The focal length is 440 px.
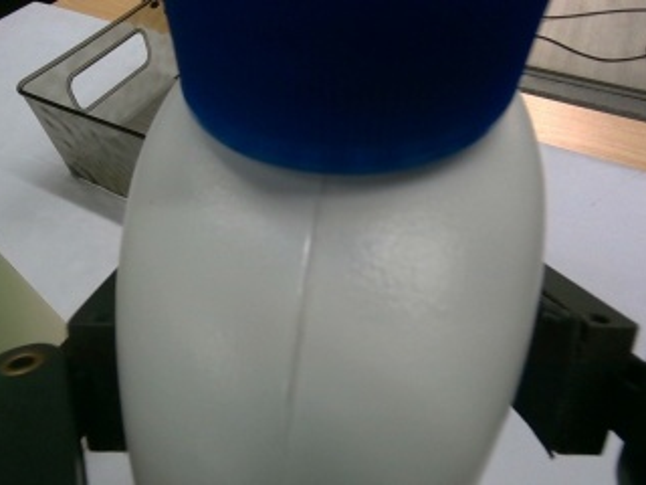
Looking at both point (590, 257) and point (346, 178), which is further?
point (590, 257)

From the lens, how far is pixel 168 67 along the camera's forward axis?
0.319 metres

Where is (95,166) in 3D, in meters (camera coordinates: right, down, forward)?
(-0.158, -0.053, 0.291)

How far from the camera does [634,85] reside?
1498mm

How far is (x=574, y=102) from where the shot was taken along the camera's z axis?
1.443 meters

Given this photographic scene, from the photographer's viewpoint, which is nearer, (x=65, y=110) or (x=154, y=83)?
(x=65, y=110)

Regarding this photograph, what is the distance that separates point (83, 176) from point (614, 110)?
5.196ft

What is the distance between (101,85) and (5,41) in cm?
15.7

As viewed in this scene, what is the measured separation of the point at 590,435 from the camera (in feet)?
0.245

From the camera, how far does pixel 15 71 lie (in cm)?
40.8

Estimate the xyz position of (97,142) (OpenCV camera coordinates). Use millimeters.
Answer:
(-142, -63, 265)

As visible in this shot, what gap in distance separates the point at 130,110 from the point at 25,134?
0.132 meters

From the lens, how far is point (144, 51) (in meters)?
0.428

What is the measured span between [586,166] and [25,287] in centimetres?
37.0

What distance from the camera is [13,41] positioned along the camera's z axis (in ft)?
1.450

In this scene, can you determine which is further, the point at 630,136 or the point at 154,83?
the point at 630,136

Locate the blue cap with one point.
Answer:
[356,93]

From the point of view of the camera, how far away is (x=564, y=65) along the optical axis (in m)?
1.562
